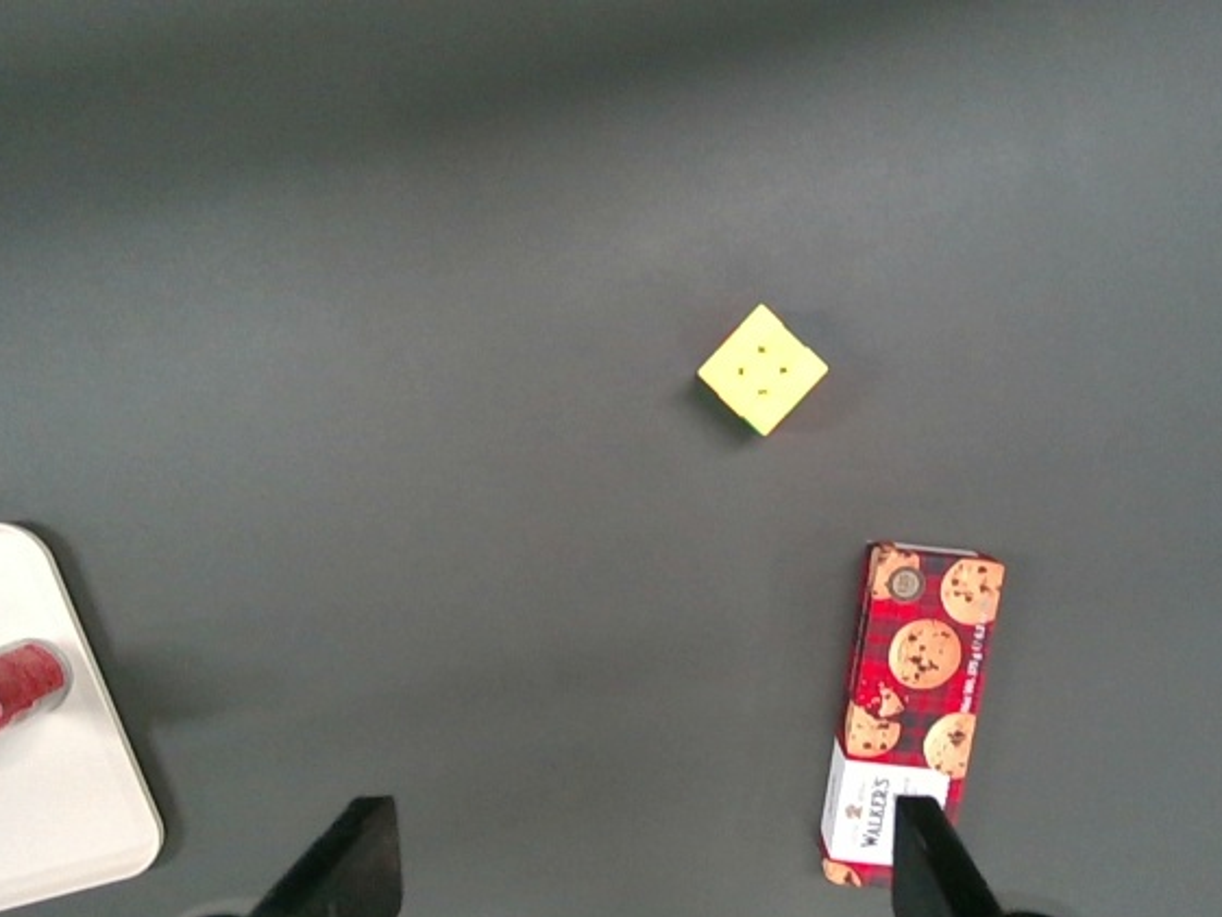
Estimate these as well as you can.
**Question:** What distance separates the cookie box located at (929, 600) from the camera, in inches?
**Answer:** The cookie box located at (929, 600) sits about 21.4 in away.

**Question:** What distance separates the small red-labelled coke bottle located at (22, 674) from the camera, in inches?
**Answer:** The small red-labelled coke bottle located at (22, 674) sits about 21.5 in away.

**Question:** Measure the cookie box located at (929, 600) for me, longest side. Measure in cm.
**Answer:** It comes to about 23.7 cm.

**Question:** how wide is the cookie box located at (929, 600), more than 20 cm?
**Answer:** No

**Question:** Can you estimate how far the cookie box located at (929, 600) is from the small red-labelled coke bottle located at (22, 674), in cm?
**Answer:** I'd say 59.4 cm.

